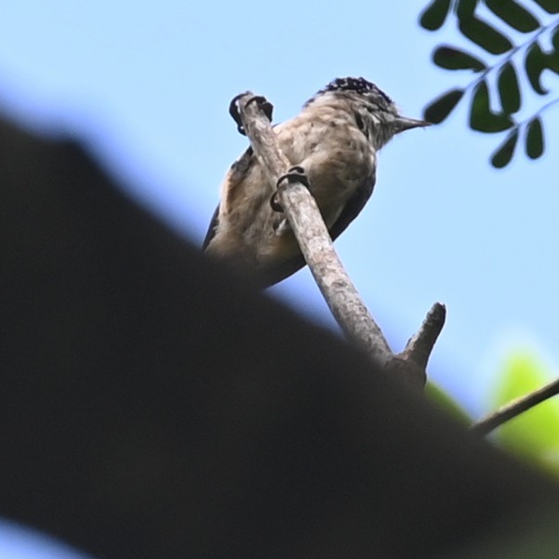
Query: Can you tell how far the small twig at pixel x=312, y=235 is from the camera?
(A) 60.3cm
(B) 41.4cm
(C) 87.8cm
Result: (B)
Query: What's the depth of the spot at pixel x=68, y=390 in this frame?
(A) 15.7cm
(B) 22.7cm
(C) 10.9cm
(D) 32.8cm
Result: (B)
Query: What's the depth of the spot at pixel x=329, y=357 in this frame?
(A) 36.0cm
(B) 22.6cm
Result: (B)
